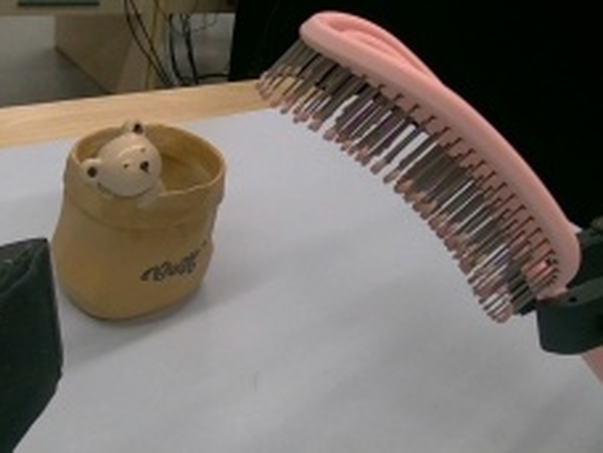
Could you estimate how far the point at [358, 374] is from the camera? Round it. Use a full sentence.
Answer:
In camera coordinates, the point at [358, 374] has a depth of 31 cm.
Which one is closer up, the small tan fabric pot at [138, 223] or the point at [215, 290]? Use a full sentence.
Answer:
Of the small tan fabric pot at [138, 223] and the point at [215, 290], the shallower in depth is the small tan fabric pot at [138, 223].
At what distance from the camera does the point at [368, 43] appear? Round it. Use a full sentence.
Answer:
The depth of the point at [368, 43] is 16 cm.
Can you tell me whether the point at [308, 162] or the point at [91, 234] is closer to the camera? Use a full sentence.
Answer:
In the comparison between the point at [308, 162] and the point at [91, 234], the closer to the camera is the point at [91, 234].
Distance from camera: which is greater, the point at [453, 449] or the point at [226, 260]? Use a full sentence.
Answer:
When the point at [453, 449] and the point at [226, 260] are compared by camera distance, the farther is the point at [226, 260].
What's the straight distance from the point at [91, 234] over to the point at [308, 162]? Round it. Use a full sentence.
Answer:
The distance separating the point at [91, 234] and the point at [308, 162] is roughly 26 cm.
